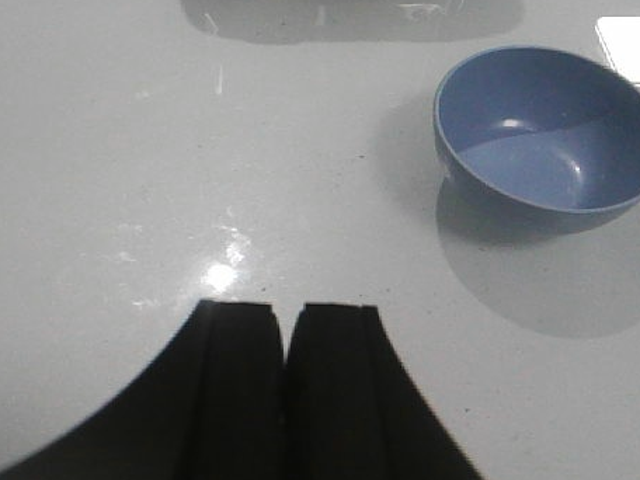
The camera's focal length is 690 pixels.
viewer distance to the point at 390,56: 520 mm
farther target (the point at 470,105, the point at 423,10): The point at 423,10
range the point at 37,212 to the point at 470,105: 285 mm
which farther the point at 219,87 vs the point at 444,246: The point at 219,87
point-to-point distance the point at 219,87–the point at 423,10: 185 mm
